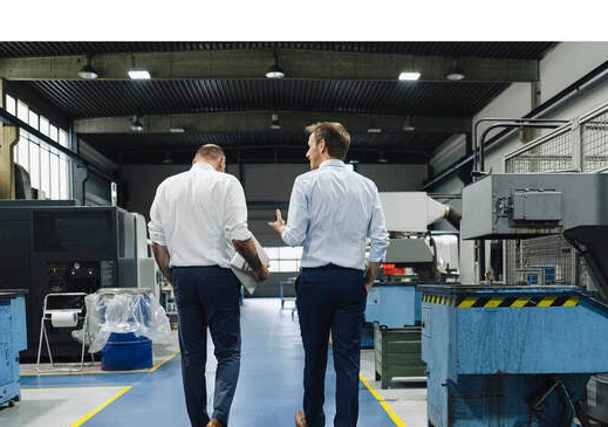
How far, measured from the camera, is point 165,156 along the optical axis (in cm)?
2136

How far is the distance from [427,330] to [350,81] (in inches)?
386

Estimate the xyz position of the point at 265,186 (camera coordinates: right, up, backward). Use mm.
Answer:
(-1469, 1028, -21926)

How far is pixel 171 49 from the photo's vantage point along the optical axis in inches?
442

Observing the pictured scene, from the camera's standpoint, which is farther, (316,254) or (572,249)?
(572,249)

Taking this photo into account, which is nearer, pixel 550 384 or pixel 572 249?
pixel 550 384

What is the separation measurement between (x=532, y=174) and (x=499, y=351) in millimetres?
983

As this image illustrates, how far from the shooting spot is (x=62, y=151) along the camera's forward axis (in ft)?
48.7

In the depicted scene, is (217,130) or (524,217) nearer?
(524,217)

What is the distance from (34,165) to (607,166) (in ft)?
43.2

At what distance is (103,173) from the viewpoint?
19.4 m

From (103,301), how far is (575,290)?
4.55 m

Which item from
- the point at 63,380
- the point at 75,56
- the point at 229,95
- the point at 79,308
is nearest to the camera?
the point at 63,380

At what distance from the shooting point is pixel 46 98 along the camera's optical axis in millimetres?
14194

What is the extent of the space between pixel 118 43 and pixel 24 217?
17.0 ft

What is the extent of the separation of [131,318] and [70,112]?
37.4 feet

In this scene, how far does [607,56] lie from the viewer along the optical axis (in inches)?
336

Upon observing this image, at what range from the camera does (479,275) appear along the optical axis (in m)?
6.58

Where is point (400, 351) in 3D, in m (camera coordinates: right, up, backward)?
(0.82, -1.18, -4.88)

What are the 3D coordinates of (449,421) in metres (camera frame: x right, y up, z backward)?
(0.79, -1.14, -3.10)

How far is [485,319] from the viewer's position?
302cm

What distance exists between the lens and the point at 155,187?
21.9m

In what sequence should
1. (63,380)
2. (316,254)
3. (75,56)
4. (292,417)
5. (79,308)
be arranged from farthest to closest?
(75,56) → (79,308) → (63,380) → (292,417) → (316,254)
